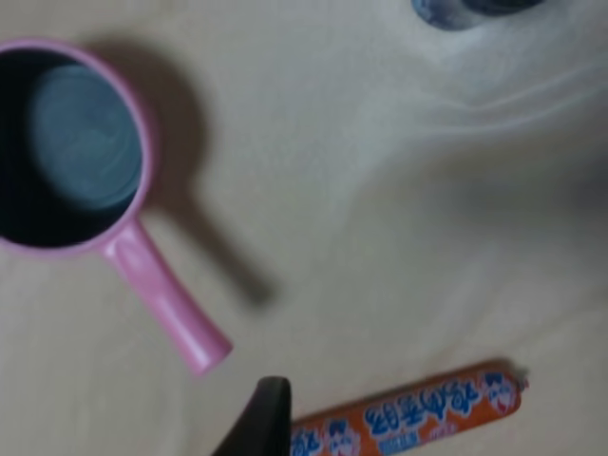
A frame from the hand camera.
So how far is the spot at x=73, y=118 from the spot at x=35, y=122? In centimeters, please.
1.8 centimeters.

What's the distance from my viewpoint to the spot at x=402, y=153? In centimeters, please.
30.7 centimeters.

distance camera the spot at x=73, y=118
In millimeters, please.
288 millimeters.

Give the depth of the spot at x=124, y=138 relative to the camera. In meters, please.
0.292 meters.

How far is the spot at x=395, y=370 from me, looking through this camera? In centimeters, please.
33.4 centimeters.

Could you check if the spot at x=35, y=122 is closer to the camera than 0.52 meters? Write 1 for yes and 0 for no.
1

